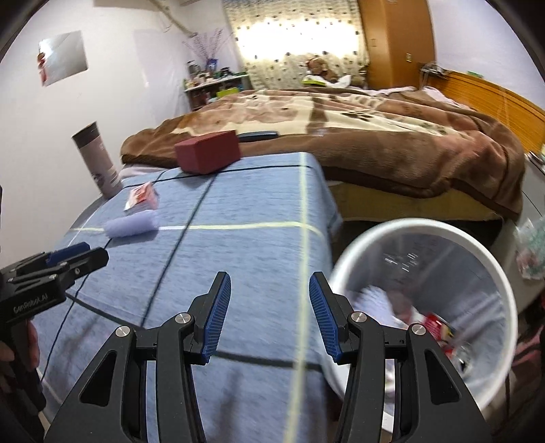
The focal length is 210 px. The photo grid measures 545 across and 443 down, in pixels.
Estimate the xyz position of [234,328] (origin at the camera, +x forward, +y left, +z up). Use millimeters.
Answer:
(164, 29, -87)

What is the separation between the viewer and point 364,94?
1.216m

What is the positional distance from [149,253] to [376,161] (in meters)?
0.555

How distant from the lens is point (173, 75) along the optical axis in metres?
1.663

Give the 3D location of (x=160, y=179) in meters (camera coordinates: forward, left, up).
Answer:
(0.422, 0.240, 0.106)

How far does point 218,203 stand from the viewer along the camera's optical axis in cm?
30.6

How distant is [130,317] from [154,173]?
385 mm

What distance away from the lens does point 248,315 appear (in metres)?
0.171

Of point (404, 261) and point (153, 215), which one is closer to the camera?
point (404, 261)

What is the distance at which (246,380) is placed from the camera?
12.8 cm

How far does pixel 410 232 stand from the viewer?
0.213 metres

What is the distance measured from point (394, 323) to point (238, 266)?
17.7 centimetres

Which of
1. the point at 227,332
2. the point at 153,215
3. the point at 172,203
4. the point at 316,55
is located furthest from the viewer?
the point at 316,55

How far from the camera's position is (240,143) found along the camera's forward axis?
2.120 ft

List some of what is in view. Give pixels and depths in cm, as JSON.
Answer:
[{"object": "white trash bin", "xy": [422, 235], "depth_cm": 21.1}, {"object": "bed", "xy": [392, 136], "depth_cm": 50.1}]

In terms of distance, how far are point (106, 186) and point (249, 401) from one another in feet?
1.754

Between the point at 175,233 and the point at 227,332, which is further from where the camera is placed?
the point at 175,233

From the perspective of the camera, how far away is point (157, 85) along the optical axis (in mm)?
1474
